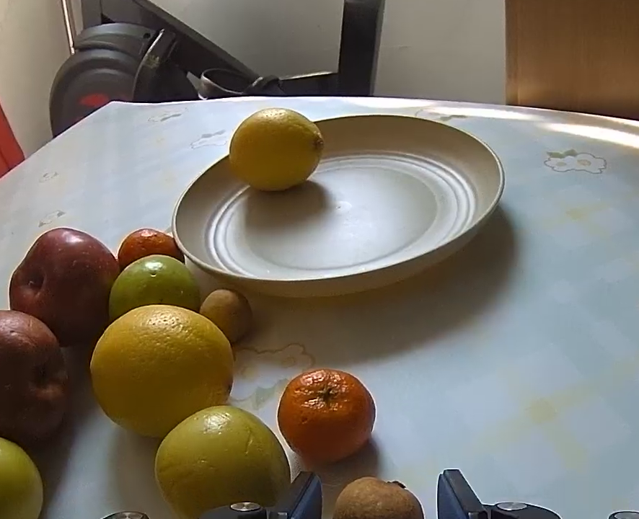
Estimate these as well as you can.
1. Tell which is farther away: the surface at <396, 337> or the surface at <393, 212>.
The surface at <393, 212>
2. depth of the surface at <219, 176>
36.7 centimetres
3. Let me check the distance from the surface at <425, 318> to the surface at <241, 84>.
67.1 centimetres
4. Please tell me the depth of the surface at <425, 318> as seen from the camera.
24.9 centimetres
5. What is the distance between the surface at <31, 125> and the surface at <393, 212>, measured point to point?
127.0 centimetres
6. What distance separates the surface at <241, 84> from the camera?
82.0 centimetres
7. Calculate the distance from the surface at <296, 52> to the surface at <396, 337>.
110.6 centimetres
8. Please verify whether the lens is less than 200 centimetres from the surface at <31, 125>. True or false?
True
